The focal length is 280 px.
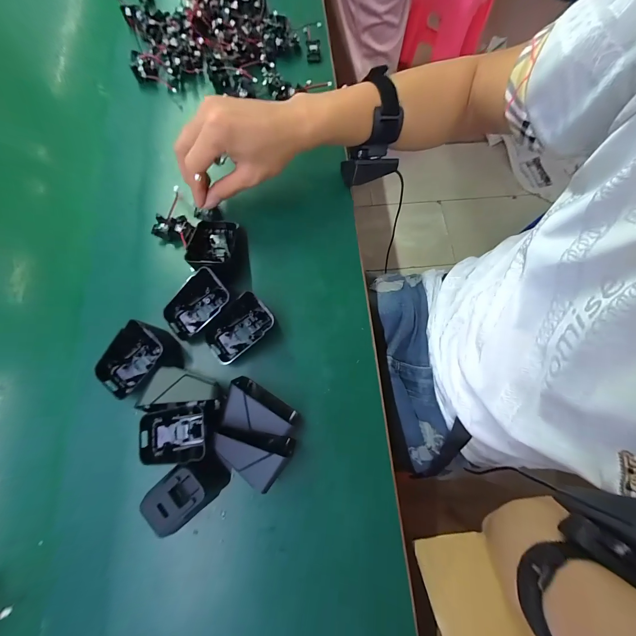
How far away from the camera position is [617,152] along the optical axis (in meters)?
0.193

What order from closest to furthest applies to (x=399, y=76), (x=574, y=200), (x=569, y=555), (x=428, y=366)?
(x=569, y=555) < (x=574, y=200) < (x=399, y=76) < (x=428, y=366)

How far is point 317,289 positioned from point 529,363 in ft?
0.762

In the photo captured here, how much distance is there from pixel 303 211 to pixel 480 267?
0.241 m

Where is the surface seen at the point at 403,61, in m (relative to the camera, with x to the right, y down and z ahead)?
(0.427, -1.277, 1.412)

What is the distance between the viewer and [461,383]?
13.58 inches

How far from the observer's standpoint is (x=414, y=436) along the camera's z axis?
1.281 feet

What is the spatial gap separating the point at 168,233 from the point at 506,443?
0.448 meters

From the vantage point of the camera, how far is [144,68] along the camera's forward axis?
367 mm

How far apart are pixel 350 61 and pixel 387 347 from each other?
36.11 inches

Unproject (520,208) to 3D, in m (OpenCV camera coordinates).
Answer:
(0.846, -0.458, 1.185)

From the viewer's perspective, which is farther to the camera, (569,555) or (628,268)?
(628,268)

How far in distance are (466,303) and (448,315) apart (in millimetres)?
27

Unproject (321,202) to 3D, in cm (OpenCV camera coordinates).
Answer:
(0.5, -14.1, 34.7)

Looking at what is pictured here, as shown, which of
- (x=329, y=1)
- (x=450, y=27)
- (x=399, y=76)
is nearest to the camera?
(x=399, y=76)

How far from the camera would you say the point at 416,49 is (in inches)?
51.73

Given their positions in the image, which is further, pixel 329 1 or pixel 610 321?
pixel 329 1

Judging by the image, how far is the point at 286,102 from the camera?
0.895 ft

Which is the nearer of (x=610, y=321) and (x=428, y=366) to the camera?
(x=610, y=321)

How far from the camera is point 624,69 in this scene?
175mm

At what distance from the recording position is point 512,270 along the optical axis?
0.294 m

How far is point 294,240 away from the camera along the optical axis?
338 mm

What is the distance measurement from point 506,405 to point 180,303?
35.7 centimetres
